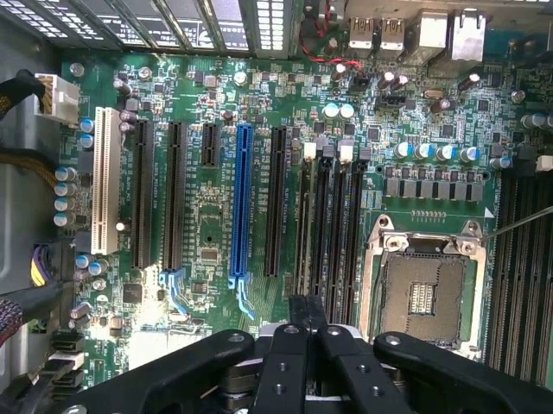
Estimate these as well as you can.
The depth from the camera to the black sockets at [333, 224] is 208 mm.
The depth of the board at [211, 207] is 209 mm.
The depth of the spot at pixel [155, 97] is 205 mm.
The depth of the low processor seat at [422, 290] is 211 mm.
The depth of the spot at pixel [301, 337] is 108 mm.
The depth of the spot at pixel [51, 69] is 200 mm.
